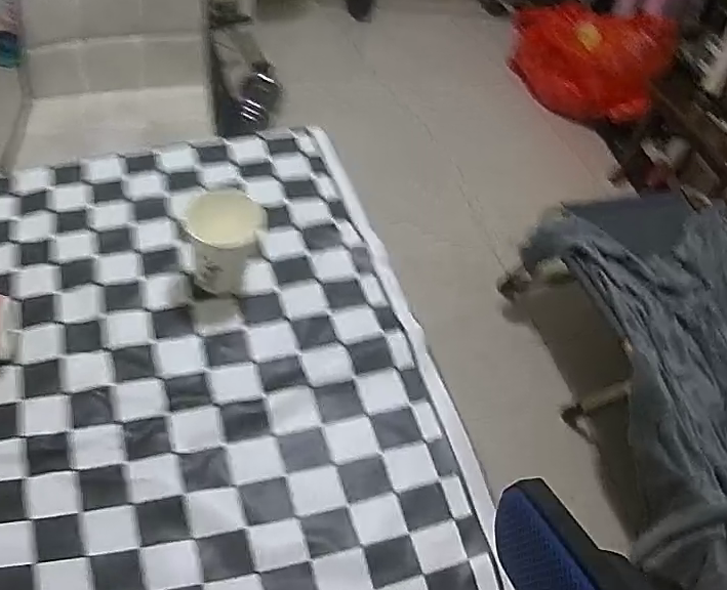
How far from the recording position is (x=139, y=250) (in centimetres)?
63.8

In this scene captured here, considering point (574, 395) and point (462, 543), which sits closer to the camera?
point (462, 543)

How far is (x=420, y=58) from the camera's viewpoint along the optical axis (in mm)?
2390

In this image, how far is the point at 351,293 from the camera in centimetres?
66.2

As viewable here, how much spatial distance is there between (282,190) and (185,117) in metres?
0.621

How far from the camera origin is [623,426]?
1.529 meters

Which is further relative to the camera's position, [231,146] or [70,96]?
[70,96]

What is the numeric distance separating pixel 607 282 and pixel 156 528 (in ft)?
3.916

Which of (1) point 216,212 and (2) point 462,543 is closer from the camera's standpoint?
(2) point 462,543

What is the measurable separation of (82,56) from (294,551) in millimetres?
1119

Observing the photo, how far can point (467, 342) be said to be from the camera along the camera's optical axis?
1577 millimetres

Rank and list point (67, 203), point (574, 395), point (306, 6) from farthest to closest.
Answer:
1. point (306, 6)
2. point (574, 395)
3. point (67, 203)

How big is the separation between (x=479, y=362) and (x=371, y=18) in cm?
166.0

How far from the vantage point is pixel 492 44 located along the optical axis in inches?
102.58

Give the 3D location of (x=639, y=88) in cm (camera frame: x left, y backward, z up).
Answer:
(-105.7, -212.7, 75.0)

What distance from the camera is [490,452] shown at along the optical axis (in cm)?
140.4

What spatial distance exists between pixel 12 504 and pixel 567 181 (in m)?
1.998

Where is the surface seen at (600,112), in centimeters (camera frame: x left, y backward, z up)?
(-90.7, -219.6, 66.8)

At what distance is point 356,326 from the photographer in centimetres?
63.9

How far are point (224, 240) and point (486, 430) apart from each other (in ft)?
3.380

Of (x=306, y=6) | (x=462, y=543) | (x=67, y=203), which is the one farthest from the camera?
(x=306, y=6)

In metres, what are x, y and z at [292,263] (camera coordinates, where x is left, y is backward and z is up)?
(0.074, -0.670, 0.033)

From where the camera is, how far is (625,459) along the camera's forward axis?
147.1 centimetres
